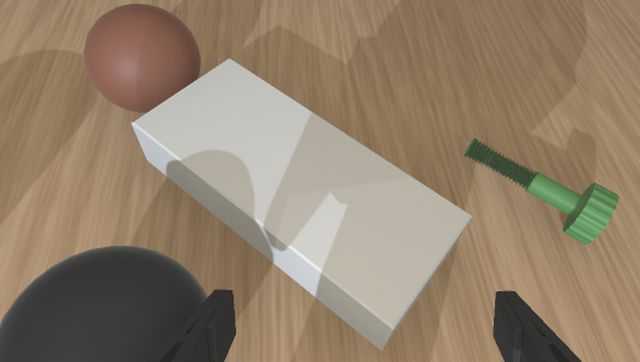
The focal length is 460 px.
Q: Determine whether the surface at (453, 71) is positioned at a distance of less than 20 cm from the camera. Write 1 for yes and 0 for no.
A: 0
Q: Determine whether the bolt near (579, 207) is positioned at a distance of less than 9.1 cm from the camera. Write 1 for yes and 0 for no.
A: 0
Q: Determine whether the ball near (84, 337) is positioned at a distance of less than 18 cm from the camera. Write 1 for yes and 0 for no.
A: 1
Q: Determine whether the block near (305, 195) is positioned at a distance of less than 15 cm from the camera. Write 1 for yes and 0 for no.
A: 0
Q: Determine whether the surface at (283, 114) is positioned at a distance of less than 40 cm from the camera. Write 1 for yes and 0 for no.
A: 1
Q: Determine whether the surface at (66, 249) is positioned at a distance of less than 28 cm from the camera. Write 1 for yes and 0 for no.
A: 1
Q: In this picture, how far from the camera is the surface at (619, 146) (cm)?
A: about 27 cm
